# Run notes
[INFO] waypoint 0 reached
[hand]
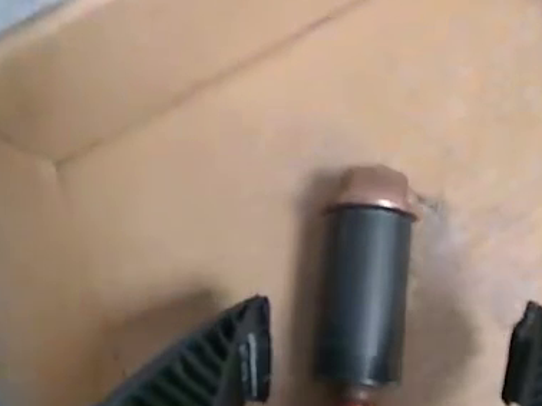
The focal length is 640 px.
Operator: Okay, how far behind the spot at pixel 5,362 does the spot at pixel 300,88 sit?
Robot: 45 mm.
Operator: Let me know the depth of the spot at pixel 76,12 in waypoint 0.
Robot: 128 mm.
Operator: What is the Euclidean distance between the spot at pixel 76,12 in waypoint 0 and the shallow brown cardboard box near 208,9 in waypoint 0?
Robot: 27 mm.
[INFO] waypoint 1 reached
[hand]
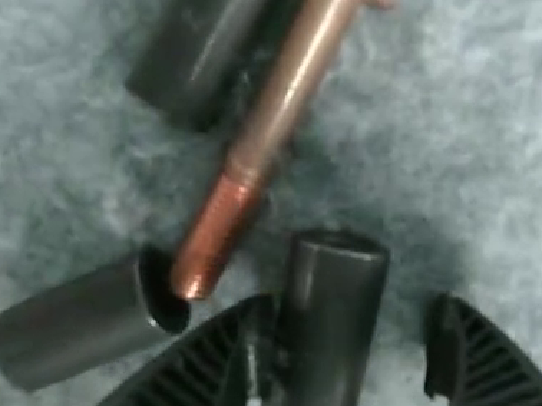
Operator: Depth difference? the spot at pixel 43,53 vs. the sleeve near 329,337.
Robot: 25 mm.
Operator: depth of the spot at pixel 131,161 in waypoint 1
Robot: 144 mm.
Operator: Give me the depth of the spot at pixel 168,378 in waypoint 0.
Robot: 102 mm.
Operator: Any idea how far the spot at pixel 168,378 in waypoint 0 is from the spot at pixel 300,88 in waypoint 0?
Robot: 82 mm.
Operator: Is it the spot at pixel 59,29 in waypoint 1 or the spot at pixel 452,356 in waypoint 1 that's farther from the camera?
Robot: The spot at pixel 59,29 in waypoint 1.
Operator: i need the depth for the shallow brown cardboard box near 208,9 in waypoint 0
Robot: 140 mm.
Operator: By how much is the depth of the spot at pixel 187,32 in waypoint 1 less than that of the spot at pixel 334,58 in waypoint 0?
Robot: 37 mm.
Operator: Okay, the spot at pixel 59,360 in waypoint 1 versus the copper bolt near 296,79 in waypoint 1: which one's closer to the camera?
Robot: The copper bolt near 296,79 in waypoint 1.
